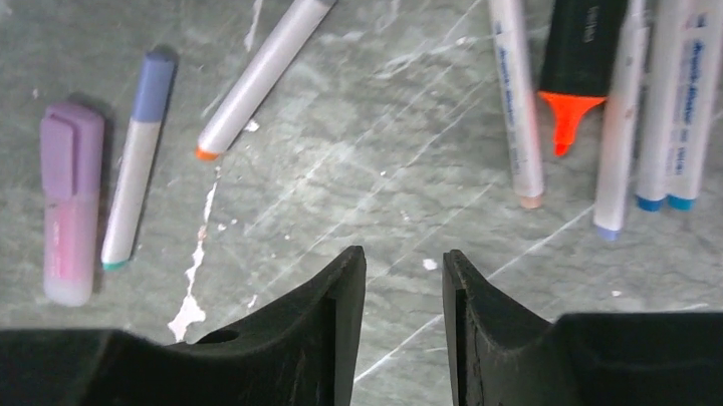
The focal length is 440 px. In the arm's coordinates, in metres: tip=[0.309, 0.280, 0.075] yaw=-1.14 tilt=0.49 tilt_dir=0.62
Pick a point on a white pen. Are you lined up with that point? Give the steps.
White pen: pixel (621, 106)
Going straight down, the gripper lands at: (423, 191)
Offset right in the image ≈ 0.083 m
Offset up in the image ≈ 0.043 m
Image right, in the arm's axes = (cos(yaw), sin(yaw)) = (cos(-1.14), sin(-1.14)) = (0.418, -0.909)
Image up, in the arm's axes = (-sin(yaw), cos(yaw)) = (0.909, 0.418)
Move = offset right × image right + offset up × image up = 0.083 × (0.418, -0.909) + 0.043 × (0.909, 0.418) = (0.074, -0.057) m
New position = tip + move = (0.309, 0.280) + (0.074, -0.057) = (0.383, 0.223) m
Length of the move = √(0.074² + (-0.057)²) = 0.093 m
Lined up (within 0.02 m)? 0.093 ≥ 0.02, so no
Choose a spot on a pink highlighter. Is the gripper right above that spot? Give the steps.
Pink highlighter: pixel (70, 124)
Going straight down, the gripper lands at: (423, 191)
Offset right in the image ≈ -0.159 m
Offset up in the image ≈ 0.033 m
Image right, in the arm's axes = (cos(yaw), sin(yaw)) = (cos(-1.14), sin(-1.14)) = (0.418, -0.909)
Image up, in the arm's axes = (-sin(yaw), cos(yaw)) = (0.909, 0.418)
Move = offset right × image right + offset up × image up = -0.159 × (0.418, -0.909) + 0.033 × (0.909, 0.418) = (-0.036, 0.158) m
New position = tip + move = (0.309, 0.280) + (-0.036, 0.158) = (0.273, 0.438) m
Length of the move = √((-0.036)² + 0.158²) = 0.162 m
Lined up (within 0.02 m)? 0.162 ≥ 0.02, so no
